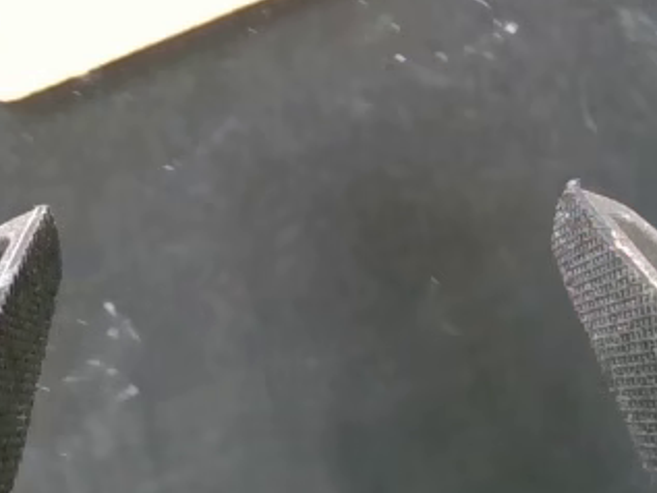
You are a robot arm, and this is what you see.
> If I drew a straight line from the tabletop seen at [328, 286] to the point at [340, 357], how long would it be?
approx. 4.3 centimetres
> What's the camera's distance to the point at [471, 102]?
approx. 44.9 centimetres
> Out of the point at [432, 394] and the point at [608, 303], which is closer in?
the point at [608, 303]
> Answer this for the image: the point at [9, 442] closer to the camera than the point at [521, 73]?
yes
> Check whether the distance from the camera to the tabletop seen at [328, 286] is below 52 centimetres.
yes
